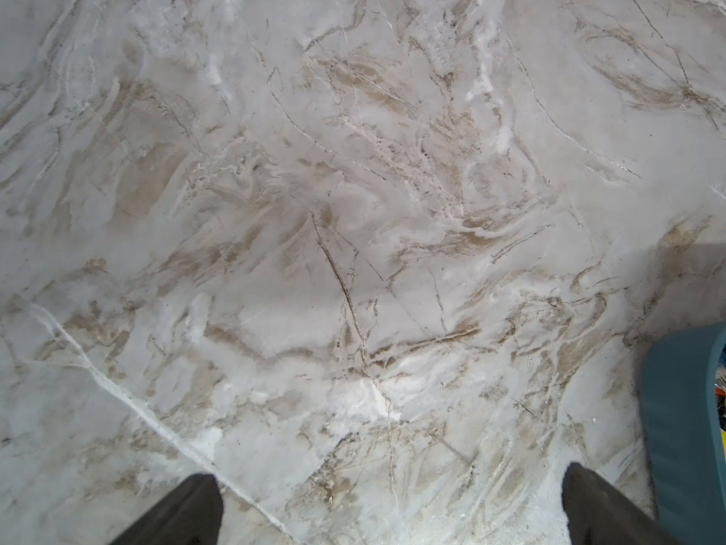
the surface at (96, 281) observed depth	24.5cm
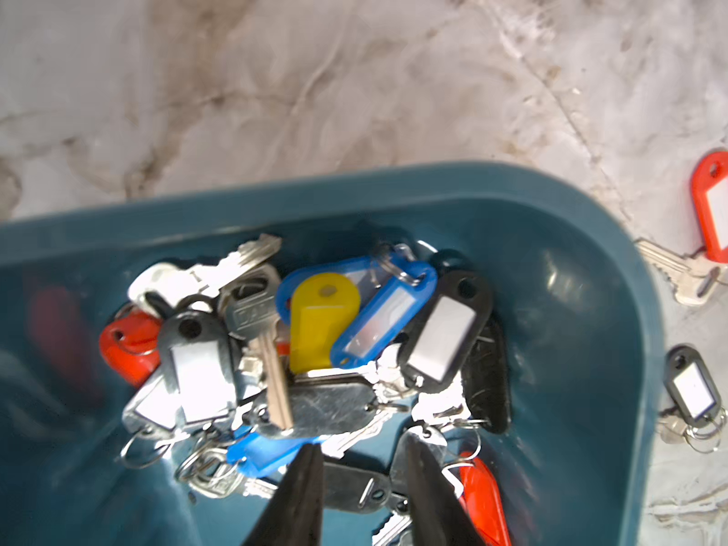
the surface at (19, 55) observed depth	9.1cm
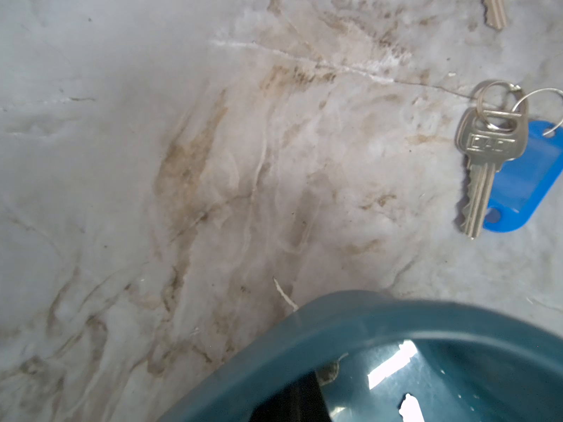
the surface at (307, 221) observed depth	10.3cm
